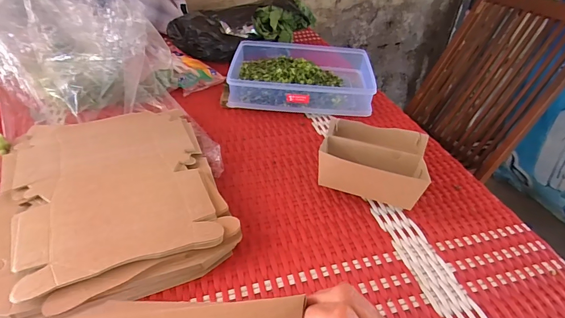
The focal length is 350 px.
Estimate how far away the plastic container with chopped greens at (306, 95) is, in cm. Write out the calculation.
Edge pixels: (227, 74), (376, 85)
Real size ~ 30.2 cm
Apparent size = sqrt((376 - 227)**2 + (85 - 74)**2) = 149 px
Depth = focal length * real size / apparent size = 350 * 30.2 / 149 = 70.9 cm
